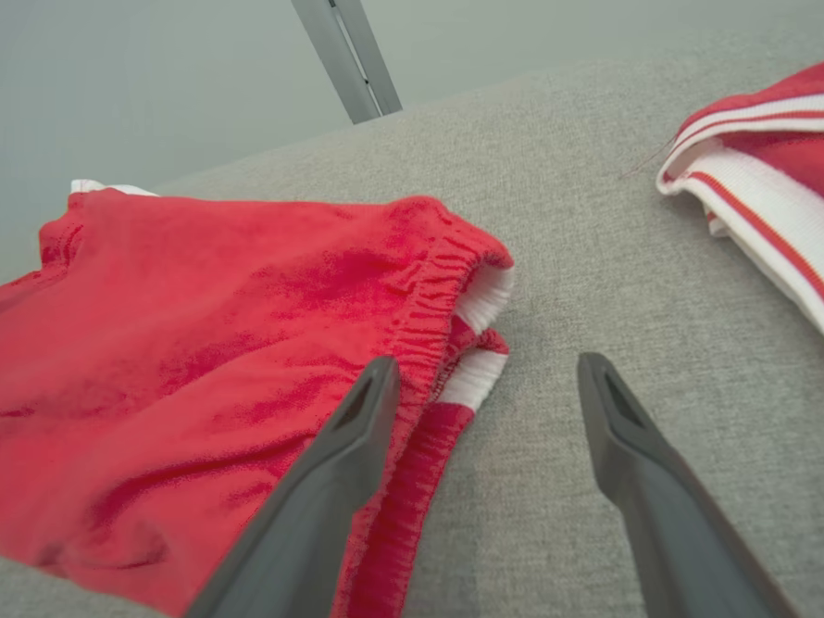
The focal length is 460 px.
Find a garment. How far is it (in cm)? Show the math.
Location: (126, 387)
Edge pixels: (122, 595), (248, 202)
Apparent span = √((248 - 122)² + (595 - 202)²) = 413 px
Physical span ≈ 13.3 cm
Distance = focal length · physical span / apparent span = 460 · 13.3 / 413 = 14.8 cm
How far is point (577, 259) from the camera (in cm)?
15.9
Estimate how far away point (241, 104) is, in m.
0.598
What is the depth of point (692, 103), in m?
0.207
